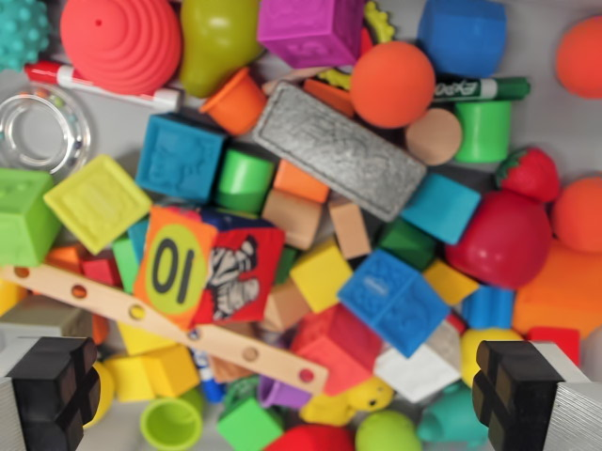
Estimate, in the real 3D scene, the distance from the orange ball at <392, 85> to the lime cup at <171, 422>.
About 37.1 cm, straight-line.

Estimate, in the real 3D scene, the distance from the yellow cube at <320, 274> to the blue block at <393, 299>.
About 7.0 cm, straight-line.

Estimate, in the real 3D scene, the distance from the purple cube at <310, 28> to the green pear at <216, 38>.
About 6.9 cm, straight-line.

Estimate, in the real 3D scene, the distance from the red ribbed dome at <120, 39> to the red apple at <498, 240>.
About 30.2 cm, straight-line.

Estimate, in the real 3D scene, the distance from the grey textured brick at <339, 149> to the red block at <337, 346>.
About 15.6 cm, straight-line.

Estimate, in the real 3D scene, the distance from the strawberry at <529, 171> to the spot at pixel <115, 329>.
About 38.9 cm, straight-line.

